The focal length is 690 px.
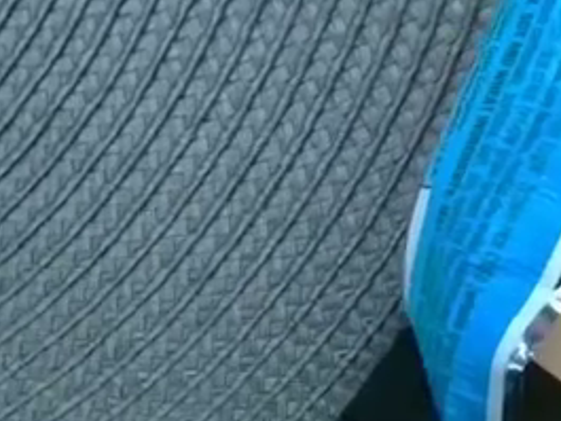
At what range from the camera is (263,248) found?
11.2cm

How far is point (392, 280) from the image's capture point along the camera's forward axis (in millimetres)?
107

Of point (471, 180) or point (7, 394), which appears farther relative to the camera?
point (7, 394)

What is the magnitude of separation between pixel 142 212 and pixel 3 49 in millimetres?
36

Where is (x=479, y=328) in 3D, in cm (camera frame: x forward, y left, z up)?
(7.6, -2.3, -1.4)

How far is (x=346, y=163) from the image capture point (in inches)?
4.31

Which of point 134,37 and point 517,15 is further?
point 134,37

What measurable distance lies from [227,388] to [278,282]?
0.77 inches

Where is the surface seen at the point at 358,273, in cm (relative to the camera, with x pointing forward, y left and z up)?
(10.9, -1.3, -1.0)

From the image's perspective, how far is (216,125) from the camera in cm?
11.4

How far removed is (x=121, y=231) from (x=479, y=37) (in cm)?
6.6

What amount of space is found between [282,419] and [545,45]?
71 mm

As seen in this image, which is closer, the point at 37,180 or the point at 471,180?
the point at 471,180

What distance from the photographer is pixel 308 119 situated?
0.361 feet

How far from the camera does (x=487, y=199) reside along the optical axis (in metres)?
0.079

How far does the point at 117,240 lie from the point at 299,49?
0.043 metres

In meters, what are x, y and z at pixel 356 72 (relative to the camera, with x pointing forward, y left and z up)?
(0.109, -0.012, 0.022)

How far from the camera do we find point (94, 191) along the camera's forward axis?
11.8 cm

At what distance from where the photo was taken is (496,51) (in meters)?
0.085

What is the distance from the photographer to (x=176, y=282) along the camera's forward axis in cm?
11.5
